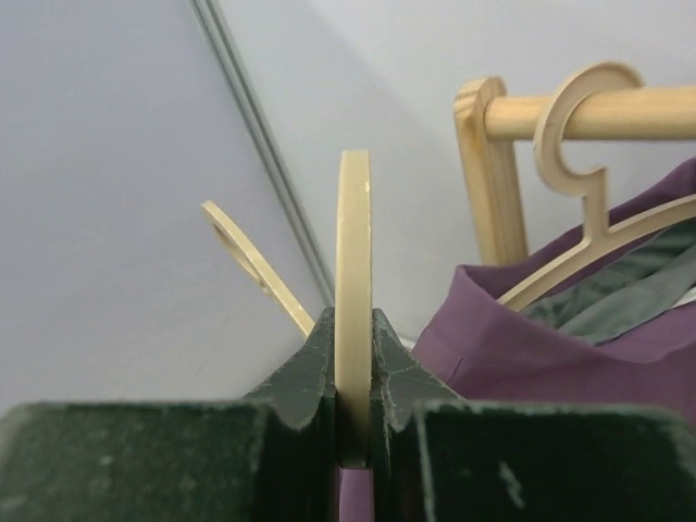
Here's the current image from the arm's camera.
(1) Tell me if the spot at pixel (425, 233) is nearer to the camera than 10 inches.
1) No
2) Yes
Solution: 1) No
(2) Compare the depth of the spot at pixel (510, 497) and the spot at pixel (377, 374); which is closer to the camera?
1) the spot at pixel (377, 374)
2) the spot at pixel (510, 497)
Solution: 2) the spot at pixel (510, 497)
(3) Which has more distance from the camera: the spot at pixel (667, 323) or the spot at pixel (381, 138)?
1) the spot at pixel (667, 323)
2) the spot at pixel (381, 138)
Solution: 2) the spot at pixel (381, 138)
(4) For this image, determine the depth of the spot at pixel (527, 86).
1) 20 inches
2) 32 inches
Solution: 1) 20 inches
